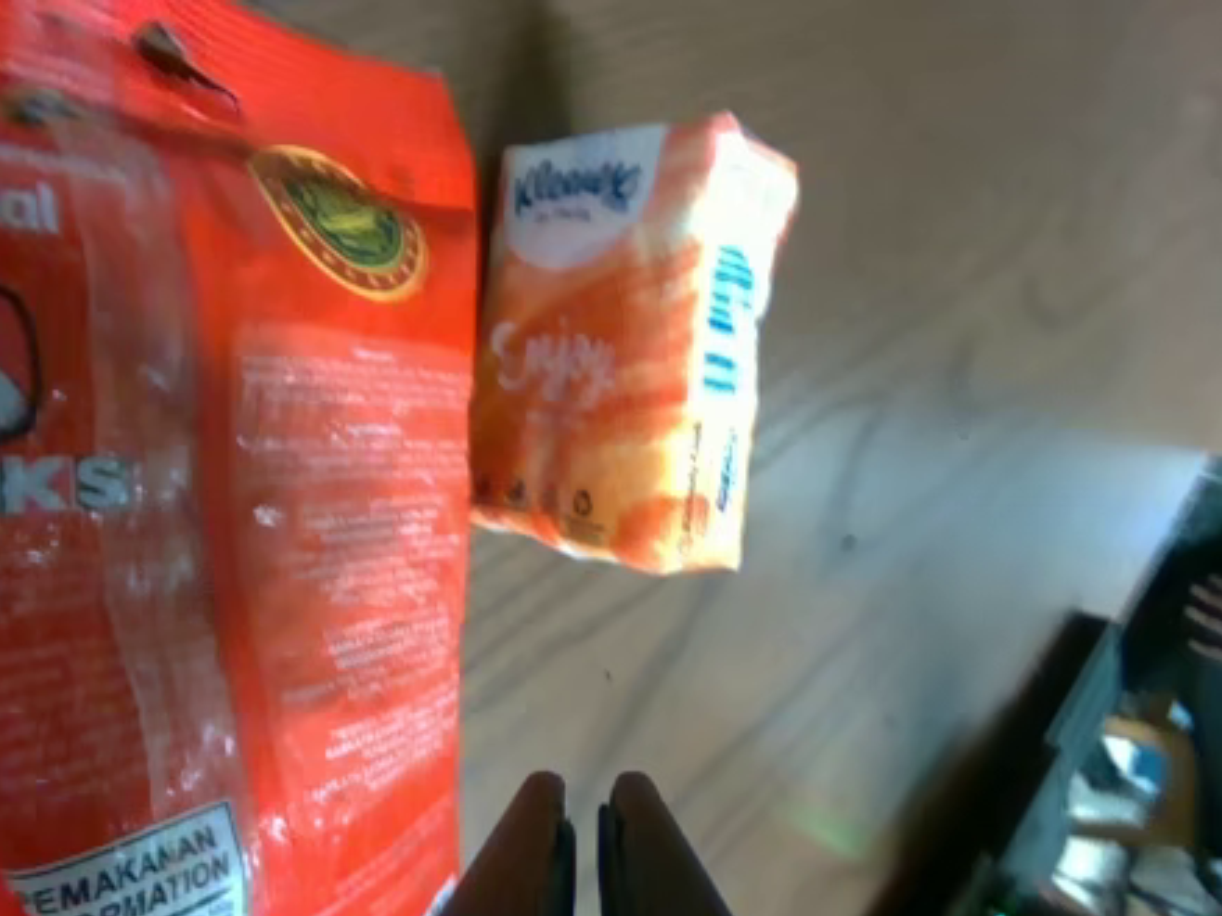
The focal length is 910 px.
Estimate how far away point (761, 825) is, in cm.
28.5
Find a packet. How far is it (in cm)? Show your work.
Position in the image: (647, 207)
Opposite edges: (595, 558), (657, 125)
Apparent size = sqrt((657 - 595)^2 + (558 - 125)^2) = 437 px
True size ≈ 7.2 cm
Distance = focal length * true size / apparent size = 910 * 7.2 / 437 = 15.0 cm
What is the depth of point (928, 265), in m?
0.31
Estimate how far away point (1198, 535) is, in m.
1.60
